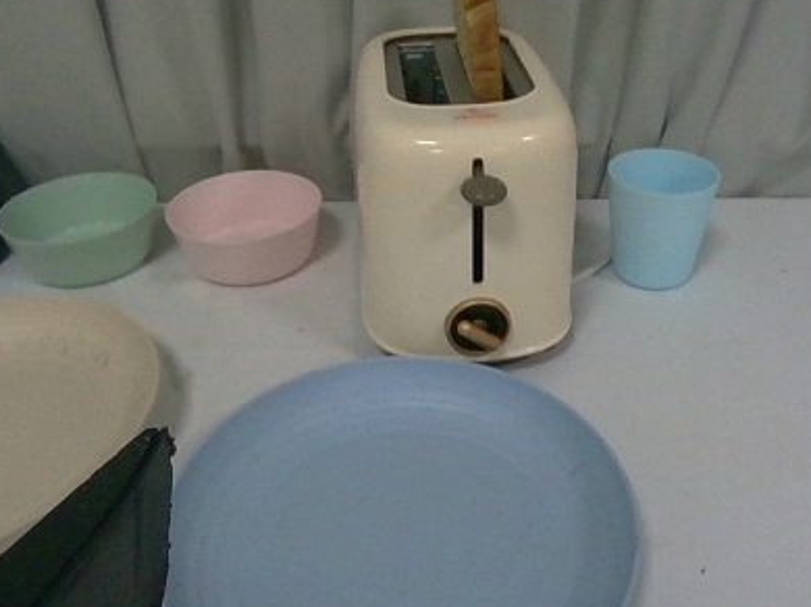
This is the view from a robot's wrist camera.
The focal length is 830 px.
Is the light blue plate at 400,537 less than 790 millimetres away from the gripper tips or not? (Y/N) Y
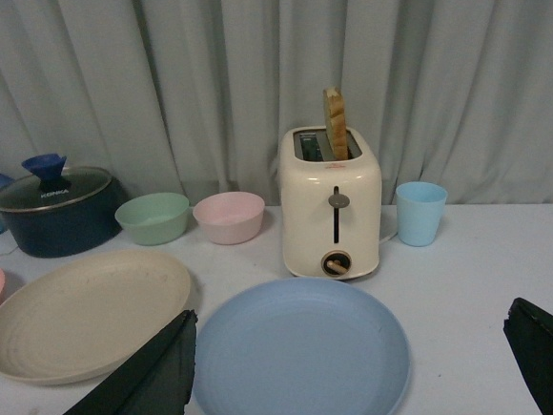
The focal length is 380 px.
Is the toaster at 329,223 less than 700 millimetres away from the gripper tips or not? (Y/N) Y
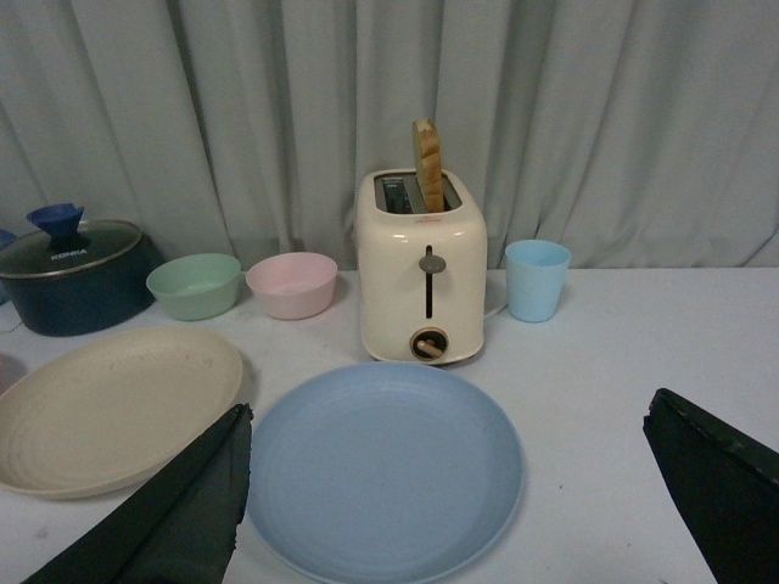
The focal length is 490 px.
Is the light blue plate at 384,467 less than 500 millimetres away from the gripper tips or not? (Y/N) Y
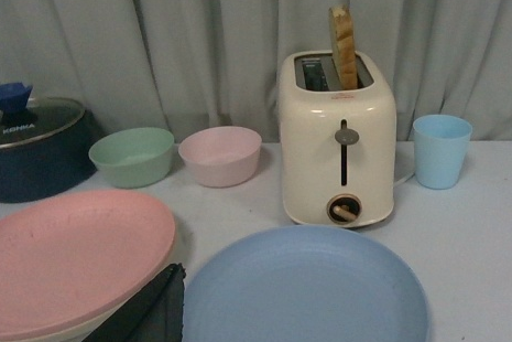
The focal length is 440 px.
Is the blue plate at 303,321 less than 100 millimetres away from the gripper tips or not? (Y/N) N
